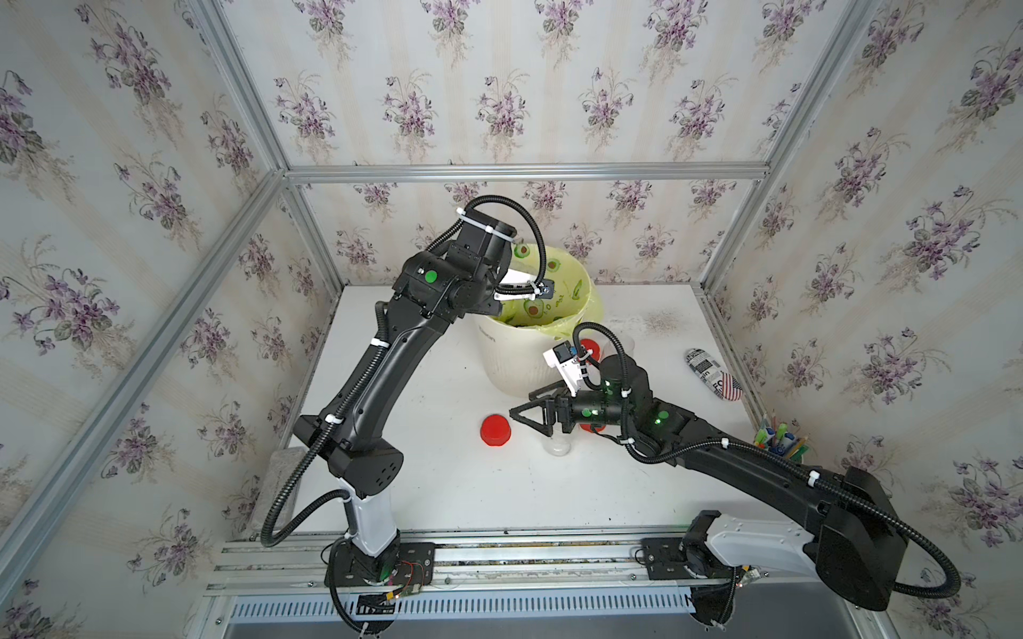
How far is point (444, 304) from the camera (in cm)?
44.8
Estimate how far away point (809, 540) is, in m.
0.487
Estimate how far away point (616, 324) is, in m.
1.141
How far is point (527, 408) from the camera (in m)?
0.651
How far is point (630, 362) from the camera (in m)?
0.599
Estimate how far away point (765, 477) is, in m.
0.473
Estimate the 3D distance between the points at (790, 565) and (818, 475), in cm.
17.1
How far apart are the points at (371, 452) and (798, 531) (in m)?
0.556
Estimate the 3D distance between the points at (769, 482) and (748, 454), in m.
0.038
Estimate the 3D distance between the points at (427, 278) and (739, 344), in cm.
104.5
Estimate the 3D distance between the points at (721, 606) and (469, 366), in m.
0.717
